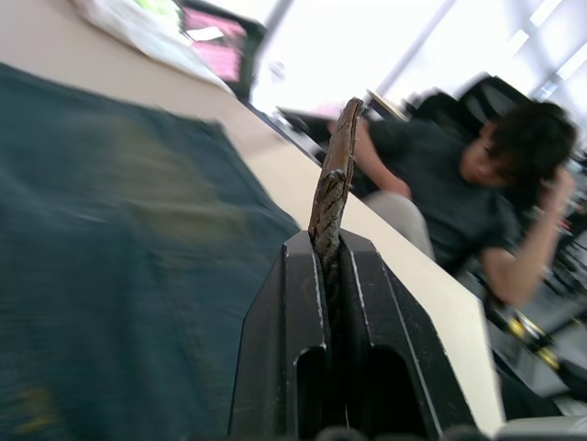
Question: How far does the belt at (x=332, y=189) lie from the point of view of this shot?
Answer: 83 mm.

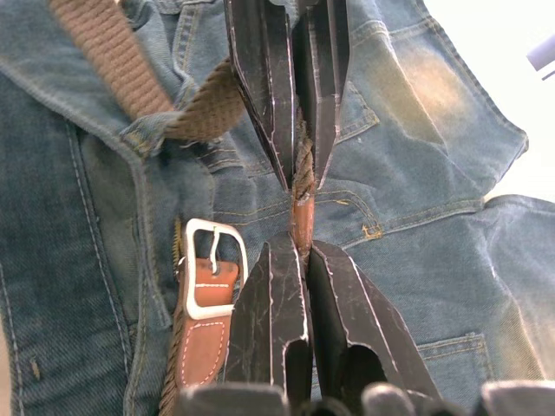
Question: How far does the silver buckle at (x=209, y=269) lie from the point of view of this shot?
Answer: 164 mm.

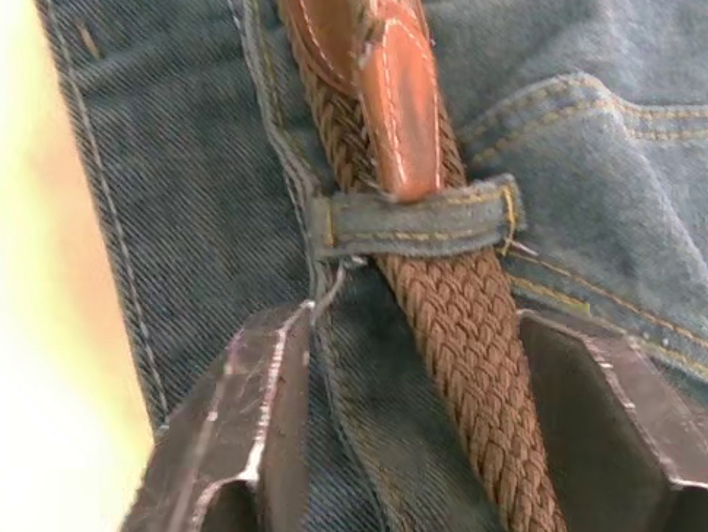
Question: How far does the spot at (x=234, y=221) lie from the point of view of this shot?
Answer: 127 mm.

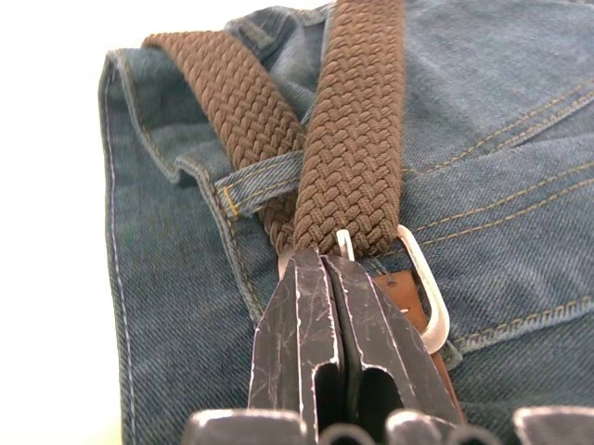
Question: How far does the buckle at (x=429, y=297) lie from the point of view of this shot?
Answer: 104 mm.

